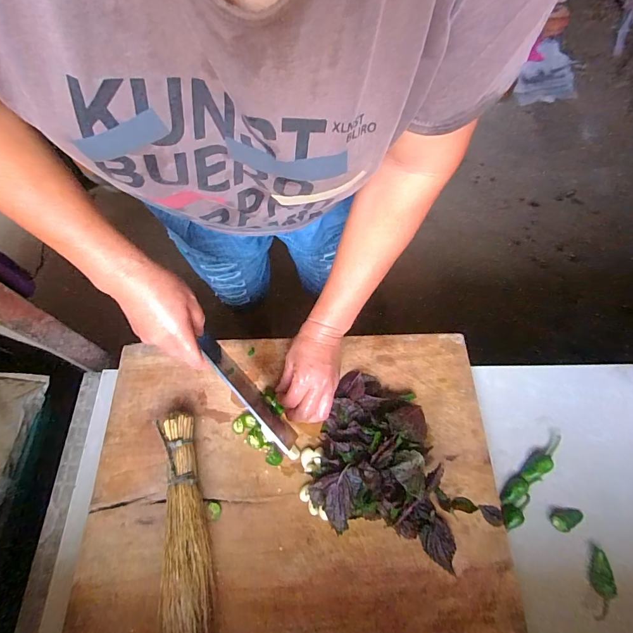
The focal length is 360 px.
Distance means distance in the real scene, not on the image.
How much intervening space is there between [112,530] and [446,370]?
48.7 centimetres

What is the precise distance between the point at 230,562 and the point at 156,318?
0.302 m

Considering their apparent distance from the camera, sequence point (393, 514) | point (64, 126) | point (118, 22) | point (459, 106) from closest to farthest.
point (118, 22) → point (64, 126) → point (459, 106) → point (393, 514)

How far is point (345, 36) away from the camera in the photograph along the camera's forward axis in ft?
0.626

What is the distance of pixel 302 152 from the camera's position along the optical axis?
9.53 inches

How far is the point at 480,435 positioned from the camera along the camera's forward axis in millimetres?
498

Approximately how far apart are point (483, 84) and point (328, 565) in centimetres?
50.1

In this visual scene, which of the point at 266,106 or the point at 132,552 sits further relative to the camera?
the point at 132,552

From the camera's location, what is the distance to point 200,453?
1.579ft

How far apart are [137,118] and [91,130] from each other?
31 millimetres

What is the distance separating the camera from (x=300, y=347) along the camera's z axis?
46.0 centimetres

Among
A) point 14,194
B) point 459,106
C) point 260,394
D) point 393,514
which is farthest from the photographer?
point 260,394

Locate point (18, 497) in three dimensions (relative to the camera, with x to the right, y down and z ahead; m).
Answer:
(-0.536, 0.321, 0.618)

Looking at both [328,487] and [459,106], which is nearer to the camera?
[459,106]

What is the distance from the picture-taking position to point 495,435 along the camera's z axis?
21.55 inches

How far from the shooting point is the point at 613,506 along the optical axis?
0.519 metres

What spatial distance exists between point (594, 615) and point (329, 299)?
46.1 cm

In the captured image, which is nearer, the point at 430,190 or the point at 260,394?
the point at 430,190

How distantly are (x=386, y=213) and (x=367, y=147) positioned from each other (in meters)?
0.132

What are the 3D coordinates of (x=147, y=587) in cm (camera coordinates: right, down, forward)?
(-19.9, 31.4, 42.0)

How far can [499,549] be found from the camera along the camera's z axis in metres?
0.444

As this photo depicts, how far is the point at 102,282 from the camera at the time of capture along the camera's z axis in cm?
35.4

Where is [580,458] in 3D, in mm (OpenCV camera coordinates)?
(364, 196, 547)
